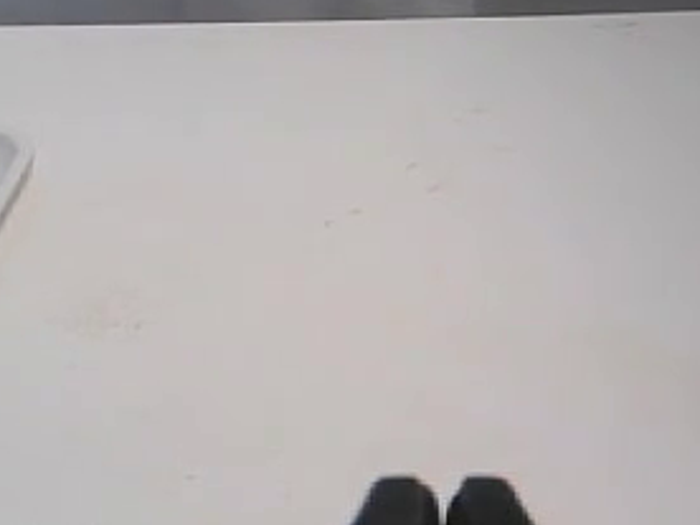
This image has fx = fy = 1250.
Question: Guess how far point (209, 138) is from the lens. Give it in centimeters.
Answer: 56.9

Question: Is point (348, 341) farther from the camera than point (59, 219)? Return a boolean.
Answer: False

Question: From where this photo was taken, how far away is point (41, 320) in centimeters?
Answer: 45.3

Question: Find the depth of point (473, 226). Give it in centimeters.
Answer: 49.9

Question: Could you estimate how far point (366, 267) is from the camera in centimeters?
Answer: 47.7

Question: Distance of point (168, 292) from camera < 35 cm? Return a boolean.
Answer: False

